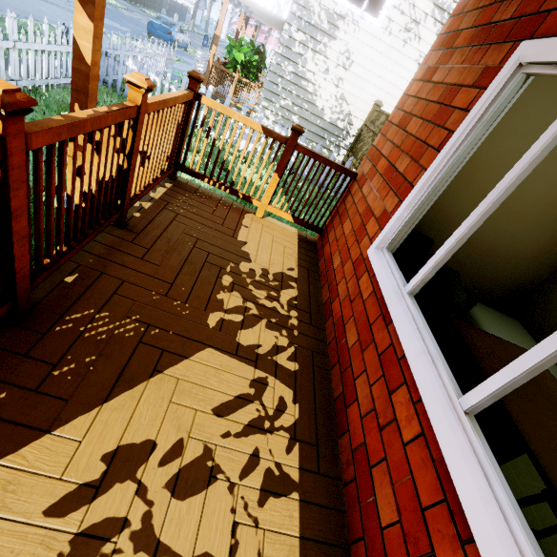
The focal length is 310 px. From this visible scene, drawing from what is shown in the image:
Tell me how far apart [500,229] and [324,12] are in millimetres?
8807

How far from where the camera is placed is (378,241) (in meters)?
2.27

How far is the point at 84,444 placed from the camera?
1257mm

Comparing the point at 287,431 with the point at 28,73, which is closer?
the point at 287,431

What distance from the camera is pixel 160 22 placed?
62.0ft

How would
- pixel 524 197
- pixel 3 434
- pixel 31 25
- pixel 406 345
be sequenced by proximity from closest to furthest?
pixel 3 434 < pixel 406 345 < pixel 524 197 < pixel 31 25

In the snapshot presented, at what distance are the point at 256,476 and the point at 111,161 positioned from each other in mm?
1985

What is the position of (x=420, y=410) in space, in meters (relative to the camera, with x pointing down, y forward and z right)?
(0.58, 1.35, 0.62)

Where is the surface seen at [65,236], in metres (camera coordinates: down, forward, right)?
(-0.24, 1.74, -1.24)

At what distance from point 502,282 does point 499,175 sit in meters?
1.51

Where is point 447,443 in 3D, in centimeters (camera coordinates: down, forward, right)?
(61, 114, 62)

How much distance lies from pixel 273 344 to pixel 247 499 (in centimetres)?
97

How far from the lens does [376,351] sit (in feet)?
5.95

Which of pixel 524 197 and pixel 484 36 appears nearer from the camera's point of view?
pixel 484 36

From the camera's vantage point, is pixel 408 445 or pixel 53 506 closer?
pixel 53 506

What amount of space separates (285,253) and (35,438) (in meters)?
2.53

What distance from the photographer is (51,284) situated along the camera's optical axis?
5.78 feet

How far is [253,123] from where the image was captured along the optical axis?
3.14 meters

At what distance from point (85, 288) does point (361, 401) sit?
1.79m

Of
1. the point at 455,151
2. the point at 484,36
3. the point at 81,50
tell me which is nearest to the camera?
the point at 455,151

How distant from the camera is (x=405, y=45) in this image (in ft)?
30.2

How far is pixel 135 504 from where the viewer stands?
1187mm

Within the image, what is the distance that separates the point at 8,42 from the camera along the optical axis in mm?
4756
